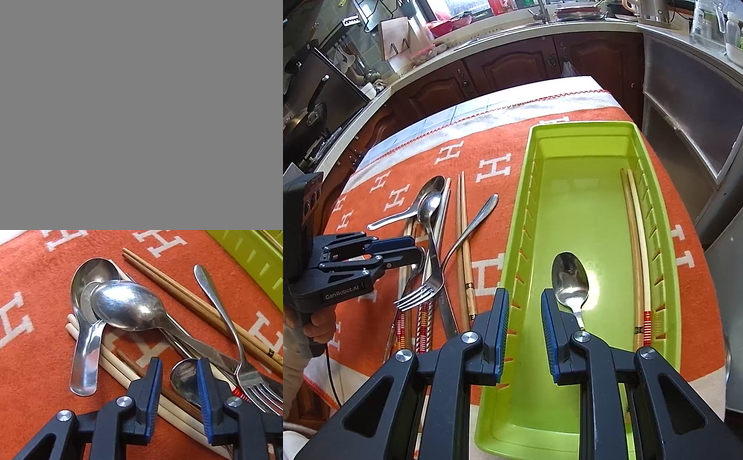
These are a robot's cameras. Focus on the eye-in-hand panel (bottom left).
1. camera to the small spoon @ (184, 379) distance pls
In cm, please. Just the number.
13.4
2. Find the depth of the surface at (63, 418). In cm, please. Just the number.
7.6
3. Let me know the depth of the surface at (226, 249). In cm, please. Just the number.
19.6
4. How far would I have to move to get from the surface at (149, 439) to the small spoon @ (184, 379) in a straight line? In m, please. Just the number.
0.064
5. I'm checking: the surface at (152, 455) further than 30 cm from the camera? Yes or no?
No.
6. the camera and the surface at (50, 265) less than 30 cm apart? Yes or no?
Yes.
